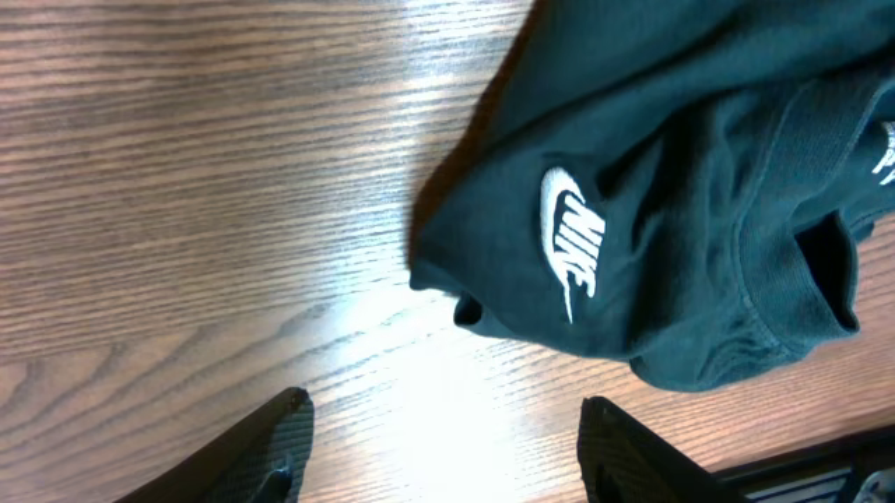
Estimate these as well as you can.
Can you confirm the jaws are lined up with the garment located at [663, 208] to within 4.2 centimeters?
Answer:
no
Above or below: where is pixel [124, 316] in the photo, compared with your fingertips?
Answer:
above
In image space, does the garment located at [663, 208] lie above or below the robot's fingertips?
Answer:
above
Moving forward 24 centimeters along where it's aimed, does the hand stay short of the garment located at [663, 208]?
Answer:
no
